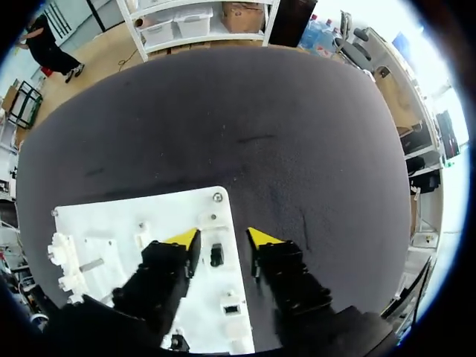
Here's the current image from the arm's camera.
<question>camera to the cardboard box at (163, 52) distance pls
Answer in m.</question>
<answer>0.952</answer>
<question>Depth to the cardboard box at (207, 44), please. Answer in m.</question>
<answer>0.968</answer>
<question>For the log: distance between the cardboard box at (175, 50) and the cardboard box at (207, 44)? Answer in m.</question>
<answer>0.272</answer>
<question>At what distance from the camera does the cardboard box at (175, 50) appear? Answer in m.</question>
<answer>0.956</answer>
